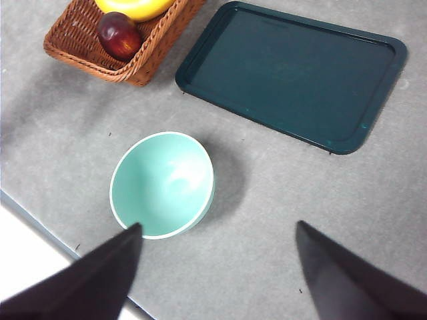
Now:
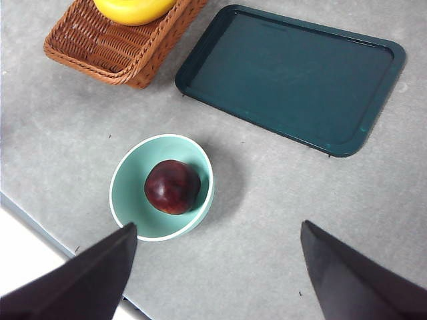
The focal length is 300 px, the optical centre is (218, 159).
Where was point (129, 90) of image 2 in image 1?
[129, 87]
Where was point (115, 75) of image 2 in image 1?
[115, 72]
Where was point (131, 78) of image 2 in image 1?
[131, 75]
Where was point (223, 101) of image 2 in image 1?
[223, 98]
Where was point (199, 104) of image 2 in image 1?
[199, 101]
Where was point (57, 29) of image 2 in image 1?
[57, 26]
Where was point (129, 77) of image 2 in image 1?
[129, 75]
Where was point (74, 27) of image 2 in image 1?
[74, 24]
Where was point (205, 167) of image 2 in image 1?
[206, 164]
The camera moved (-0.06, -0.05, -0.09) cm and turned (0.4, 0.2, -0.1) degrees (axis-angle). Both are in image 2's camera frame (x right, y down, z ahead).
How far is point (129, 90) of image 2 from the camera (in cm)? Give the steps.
Match in image 1: (129, 87)
Lens distortion: small
Corrected for the turn = (129, 87) rotated by (-0.4, -0.2, 0.1) degrees = (128, 89)
Shift in x = 128 - 129 = -1 px, too small to triangulate
Estimated depth: about 46.6 cm
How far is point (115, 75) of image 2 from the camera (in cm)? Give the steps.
Match in image 1: (115, 72)
Lens distortion: small
Corrected for the turn = (115, 72) rotated by (-0.4, -0.2, 0.1) degrees = (114, 74)
Shift in x = 114 - 115 = -1 px, too small to triangulate
Estimated depth: about 39.3 cm
